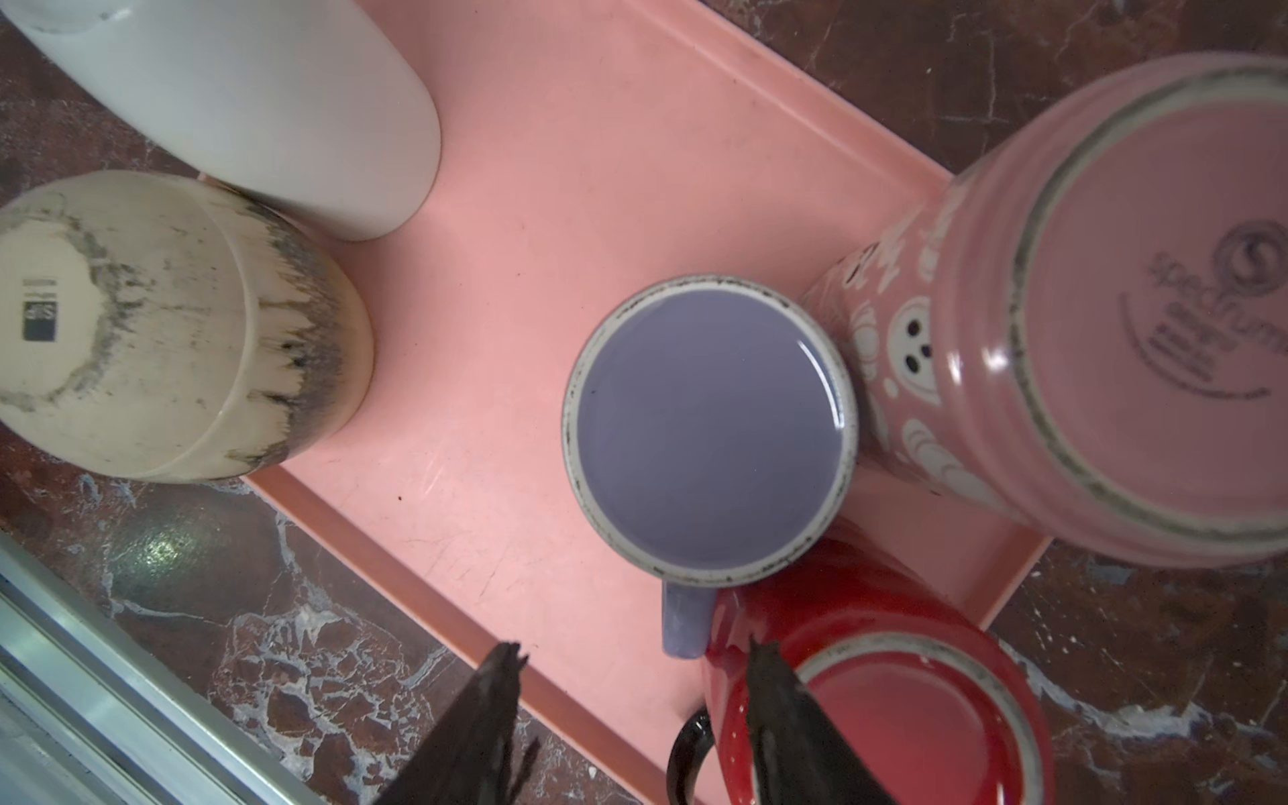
The width across the lavender mug at (708, 400) works out to 73 millimetres.
The pink tray at (646, 152) sits 198 millimetres from the camera.
The camera's distance to the lavender mug at (708, 400) comes out to 115 millimetres.
